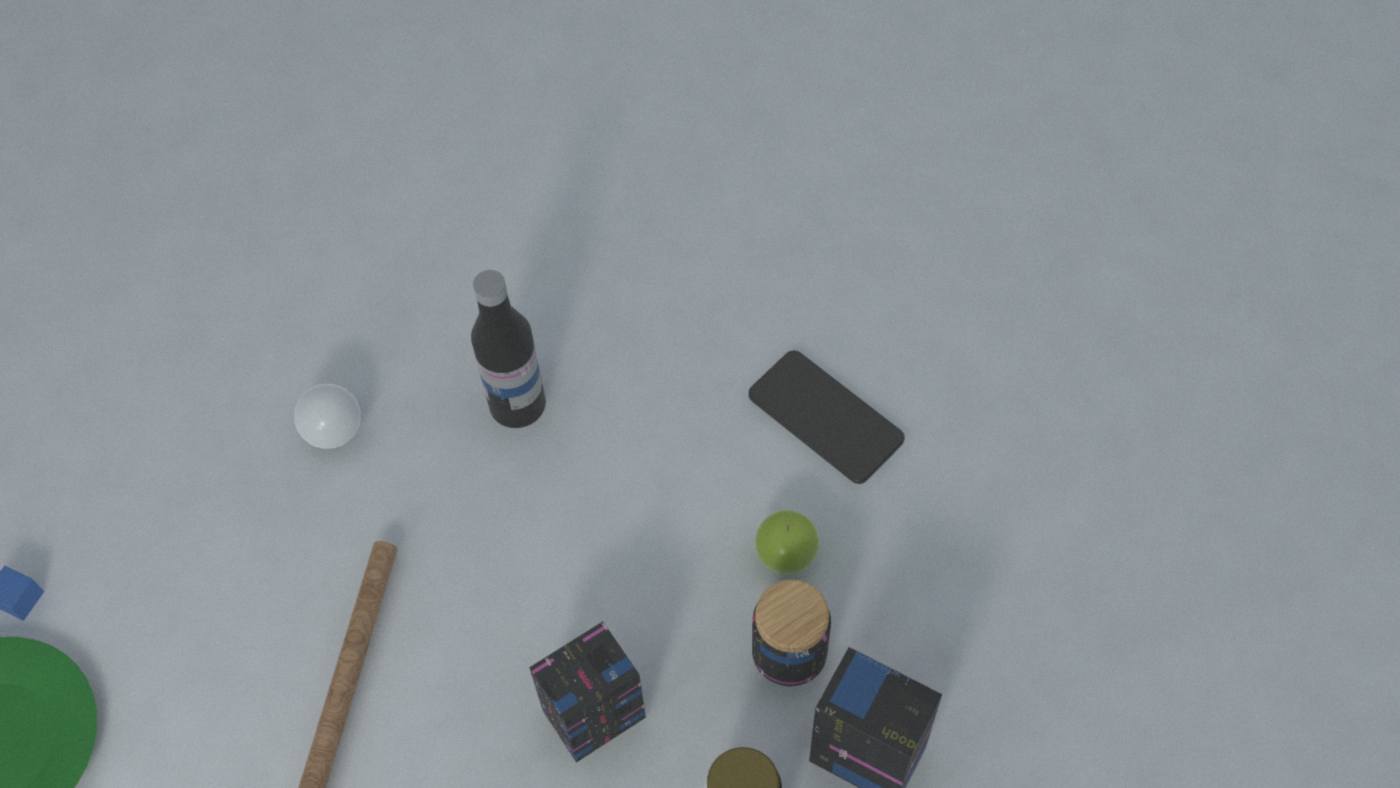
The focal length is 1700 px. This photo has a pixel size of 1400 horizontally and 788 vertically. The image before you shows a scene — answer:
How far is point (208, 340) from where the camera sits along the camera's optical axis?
183.5cm

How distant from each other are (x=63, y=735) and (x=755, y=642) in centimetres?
66.2

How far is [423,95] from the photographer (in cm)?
199.5

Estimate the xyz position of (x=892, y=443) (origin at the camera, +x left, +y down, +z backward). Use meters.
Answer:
(-0.198, 0.051, -1.747)

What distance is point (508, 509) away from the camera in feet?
5.672

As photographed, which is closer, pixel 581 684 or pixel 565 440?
pixel 581 684

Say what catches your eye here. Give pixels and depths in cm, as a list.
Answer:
- bottle (506, 355): 165.1 cm
- jar (790, 632): 154.9 cm

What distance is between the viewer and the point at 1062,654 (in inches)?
64.59

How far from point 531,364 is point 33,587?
21.07 inches

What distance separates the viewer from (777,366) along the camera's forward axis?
179.5cm

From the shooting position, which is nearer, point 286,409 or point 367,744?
point 367,744

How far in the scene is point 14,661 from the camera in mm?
1648

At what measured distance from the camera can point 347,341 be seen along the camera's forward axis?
1.831 meters

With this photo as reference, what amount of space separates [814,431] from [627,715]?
14.35 inches

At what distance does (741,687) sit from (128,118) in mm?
995

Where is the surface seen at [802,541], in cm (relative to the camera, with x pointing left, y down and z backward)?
(-9.9, 14.3, -164.6)

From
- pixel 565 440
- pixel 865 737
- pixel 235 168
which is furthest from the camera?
pixel 235 168

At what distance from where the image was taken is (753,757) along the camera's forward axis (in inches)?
58.26
